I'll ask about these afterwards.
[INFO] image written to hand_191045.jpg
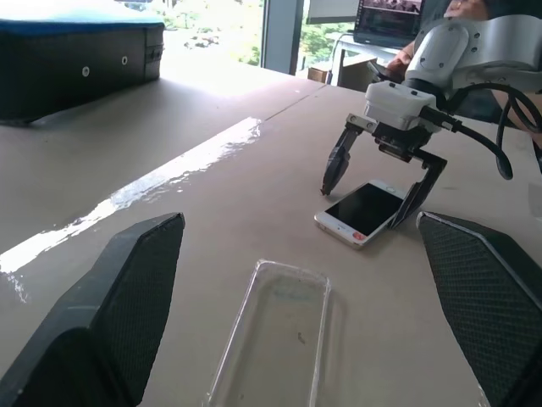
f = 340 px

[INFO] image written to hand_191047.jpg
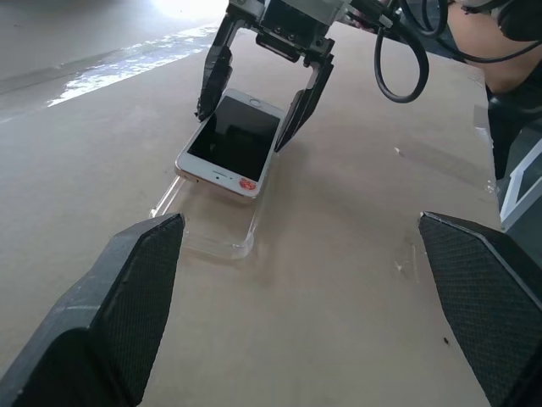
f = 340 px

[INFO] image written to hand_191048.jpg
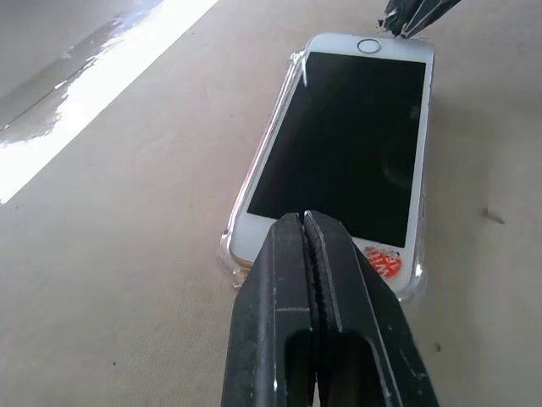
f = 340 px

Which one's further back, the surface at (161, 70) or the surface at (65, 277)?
the surface at (161, 70)
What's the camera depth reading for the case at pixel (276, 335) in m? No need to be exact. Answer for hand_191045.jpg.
approx. 0.20 m
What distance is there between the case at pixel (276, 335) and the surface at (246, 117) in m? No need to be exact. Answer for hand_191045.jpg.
approx. 0.36 m
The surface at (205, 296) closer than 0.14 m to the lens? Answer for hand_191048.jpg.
yes
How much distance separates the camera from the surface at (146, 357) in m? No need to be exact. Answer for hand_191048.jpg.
approx. 0.10 m
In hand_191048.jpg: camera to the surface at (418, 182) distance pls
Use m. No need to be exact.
approx. 0.12 m
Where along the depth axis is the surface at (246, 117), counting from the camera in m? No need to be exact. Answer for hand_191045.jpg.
approx. 0.49 m
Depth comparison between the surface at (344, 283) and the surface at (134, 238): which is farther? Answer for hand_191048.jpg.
the surface at (134, 238)
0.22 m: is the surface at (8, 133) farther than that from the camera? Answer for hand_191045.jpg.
yes
